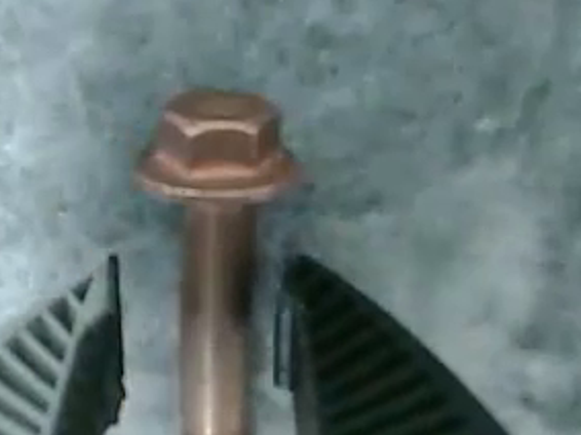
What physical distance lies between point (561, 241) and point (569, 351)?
0.055ft

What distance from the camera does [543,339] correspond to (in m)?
0.132

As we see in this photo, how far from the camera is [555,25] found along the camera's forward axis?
11.7 cm

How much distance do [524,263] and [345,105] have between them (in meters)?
0.033

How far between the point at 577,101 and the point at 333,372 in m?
0.047

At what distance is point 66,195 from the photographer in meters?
0.120

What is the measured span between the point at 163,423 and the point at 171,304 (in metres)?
0.019

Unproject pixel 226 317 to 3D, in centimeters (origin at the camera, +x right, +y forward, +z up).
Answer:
(-0.8, 11.8, -1.3)

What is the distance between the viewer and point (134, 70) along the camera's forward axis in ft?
0.377

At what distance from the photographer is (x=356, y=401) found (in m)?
0.101

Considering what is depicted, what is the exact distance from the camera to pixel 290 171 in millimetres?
110

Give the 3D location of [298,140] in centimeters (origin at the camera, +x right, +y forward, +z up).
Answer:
(0.1, 12.0, 1.0)

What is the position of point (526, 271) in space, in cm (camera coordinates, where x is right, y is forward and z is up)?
(3.2, 12.8, -0.7)

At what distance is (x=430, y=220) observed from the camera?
12.5 cm

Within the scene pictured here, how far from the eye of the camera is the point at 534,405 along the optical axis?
0.136m

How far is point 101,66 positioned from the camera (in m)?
0.114
